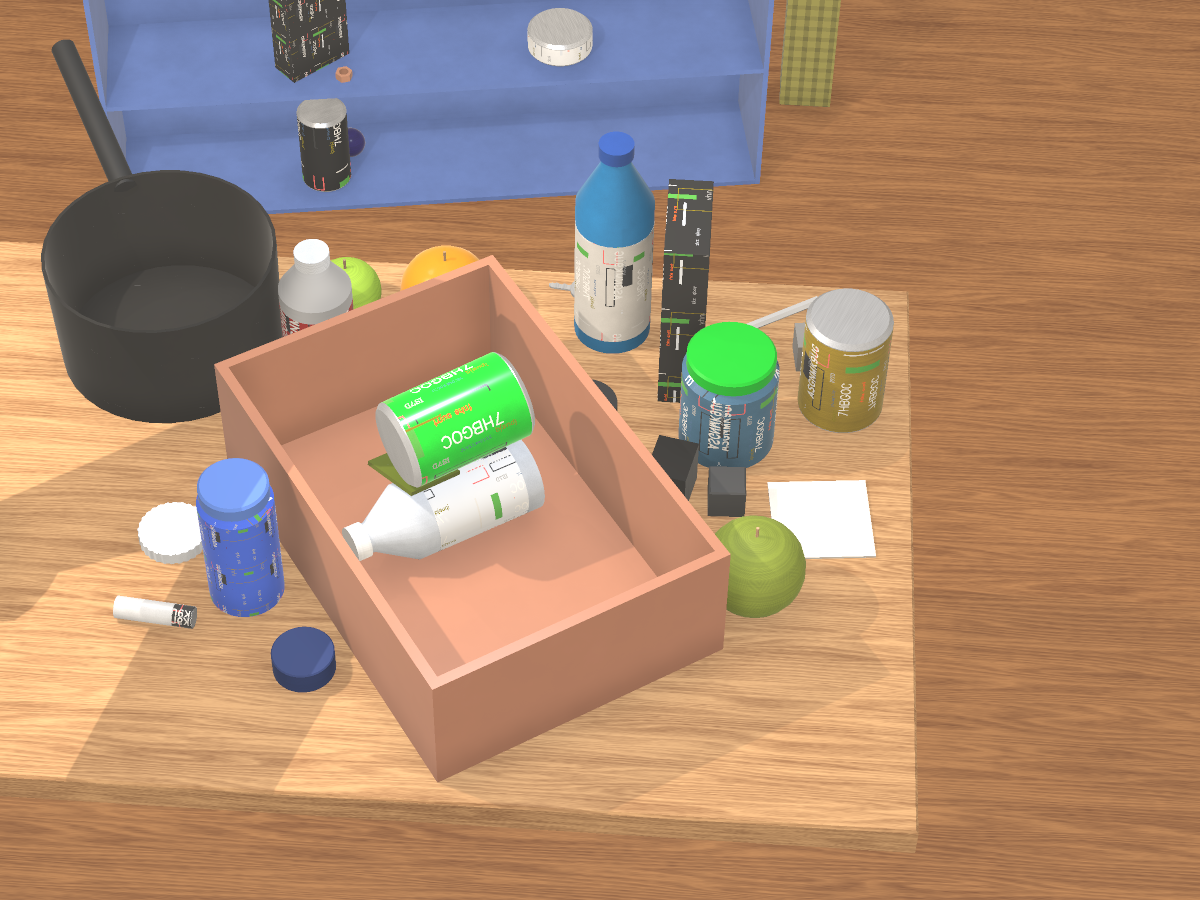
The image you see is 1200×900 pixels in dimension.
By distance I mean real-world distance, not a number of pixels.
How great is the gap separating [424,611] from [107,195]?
1.609 feet

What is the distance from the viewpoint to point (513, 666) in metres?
1.979

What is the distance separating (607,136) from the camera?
2205 mm

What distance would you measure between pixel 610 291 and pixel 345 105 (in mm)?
1445

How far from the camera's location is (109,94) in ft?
11.164

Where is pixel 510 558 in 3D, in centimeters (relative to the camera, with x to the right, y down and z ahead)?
(-7.4, 9.0, 217.8)

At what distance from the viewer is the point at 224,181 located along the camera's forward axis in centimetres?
231.3

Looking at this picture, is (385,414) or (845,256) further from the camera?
(845,256)

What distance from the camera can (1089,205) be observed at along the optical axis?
141.20 inches

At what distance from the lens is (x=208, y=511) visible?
204.5cm

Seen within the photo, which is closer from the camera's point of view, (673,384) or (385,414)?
(385,414)

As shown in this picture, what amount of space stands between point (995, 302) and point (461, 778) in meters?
1.618

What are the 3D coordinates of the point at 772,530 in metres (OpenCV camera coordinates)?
(0.138, 0.064, 2.109)

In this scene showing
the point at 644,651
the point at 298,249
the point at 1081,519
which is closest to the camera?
the point at 644,651

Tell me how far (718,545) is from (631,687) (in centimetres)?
14.1

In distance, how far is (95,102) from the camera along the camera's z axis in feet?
7.734

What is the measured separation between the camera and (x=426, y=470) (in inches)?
82.00
